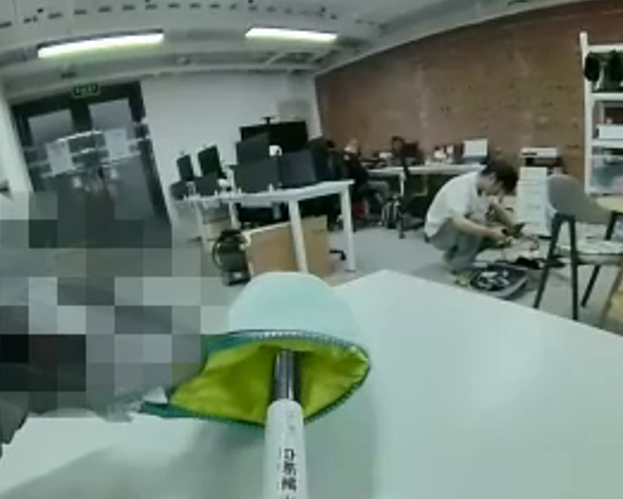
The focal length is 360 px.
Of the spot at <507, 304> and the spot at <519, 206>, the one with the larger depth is the spot at <519, 206>.
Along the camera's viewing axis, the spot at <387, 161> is 5.4m out.
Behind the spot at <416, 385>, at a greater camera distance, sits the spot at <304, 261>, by 2.5m.
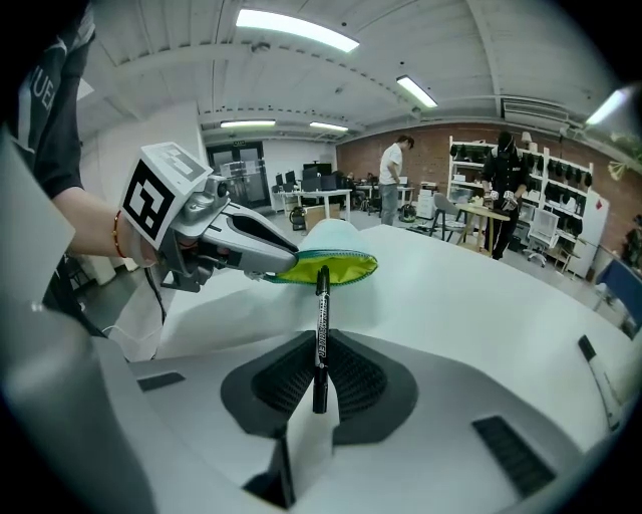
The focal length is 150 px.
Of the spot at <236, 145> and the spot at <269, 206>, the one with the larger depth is the spot at <269, 206>.
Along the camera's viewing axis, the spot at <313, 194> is 2.6m out.
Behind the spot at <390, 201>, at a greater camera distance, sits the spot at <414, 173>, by 1.6m.
